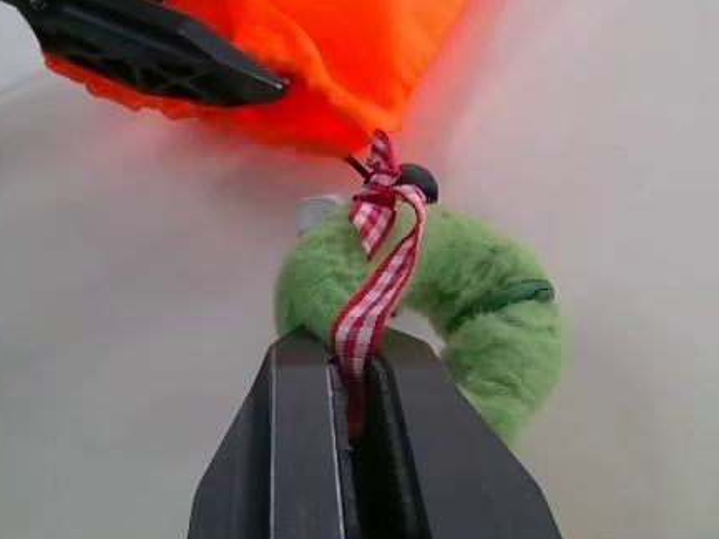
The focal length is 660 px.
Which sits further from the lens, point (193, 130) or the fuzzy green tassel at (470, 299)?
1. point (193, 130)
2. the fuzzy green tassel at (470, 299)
1.
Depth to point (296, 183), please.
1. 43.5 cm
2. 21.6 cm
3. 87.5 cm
2.
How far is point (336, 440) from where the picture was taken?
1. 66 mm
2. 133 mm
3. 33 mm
1.
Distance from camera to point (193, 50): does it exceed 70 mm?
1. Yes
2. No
1.
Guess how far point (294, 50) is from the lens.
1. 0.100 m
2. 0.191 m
2.
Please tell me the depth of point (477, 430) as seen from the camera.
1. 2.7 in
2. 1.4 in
1.
